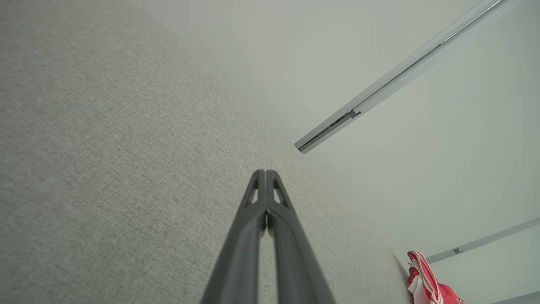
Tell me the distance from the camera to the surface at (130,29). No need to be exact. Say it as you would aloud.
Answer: twenty-eight centimetres
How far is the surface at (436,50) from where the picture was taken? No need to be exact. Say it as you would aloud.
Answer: fifty-six centimetres
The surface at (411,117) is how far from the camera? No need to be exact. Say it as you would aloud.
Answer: seventy centimetres
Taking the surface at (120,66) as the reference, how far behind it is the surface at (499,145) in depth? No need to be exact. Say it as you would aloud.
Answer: forty-seven centimetres
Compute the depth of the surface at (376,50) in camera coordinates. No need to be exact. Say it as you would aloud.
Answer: sixty centimetres
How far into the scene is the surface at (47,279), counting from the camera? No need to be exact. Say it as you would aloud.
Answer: ten centimetres
